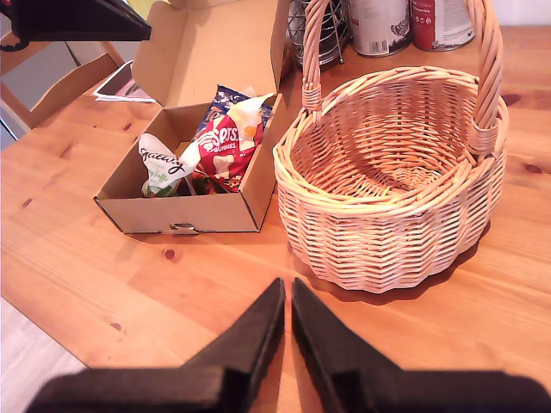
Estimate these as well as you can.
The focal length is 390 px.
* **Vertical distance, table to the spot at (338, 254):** 8 cm
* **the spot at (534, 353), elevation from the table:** 0 cm
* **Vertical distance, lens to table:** 32 cm
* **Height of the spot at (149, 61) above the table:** 12 cm
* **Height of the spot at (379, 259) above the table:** 8 cm
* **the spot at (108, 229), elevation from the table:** 0 cm
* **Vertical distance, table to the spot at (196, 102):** 6 cm
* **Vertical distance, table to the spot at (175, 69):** 9 cm
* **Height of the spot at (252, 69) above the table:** 8 cm
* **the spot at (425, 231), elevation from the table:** 9 cm
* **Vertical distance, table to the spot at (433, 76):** 11 cm
